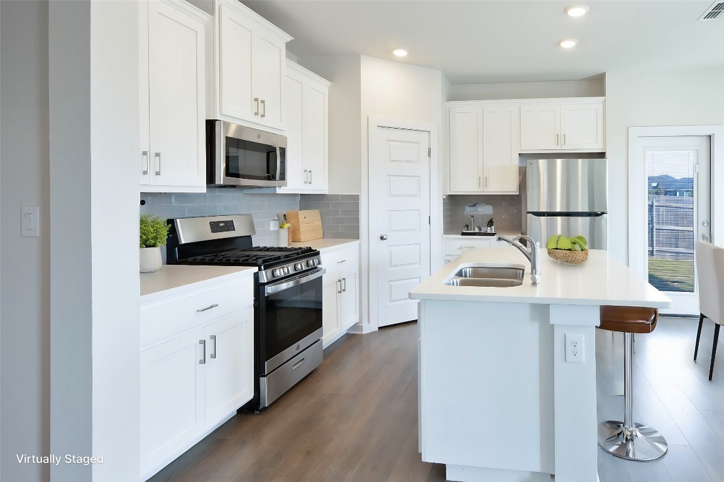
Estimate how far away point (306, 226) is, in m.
4.754
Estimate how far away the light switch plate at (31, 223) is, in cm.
195.6
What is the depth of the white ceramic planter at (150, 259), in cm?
273.4
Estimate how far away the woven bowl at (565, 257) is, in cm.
308.2
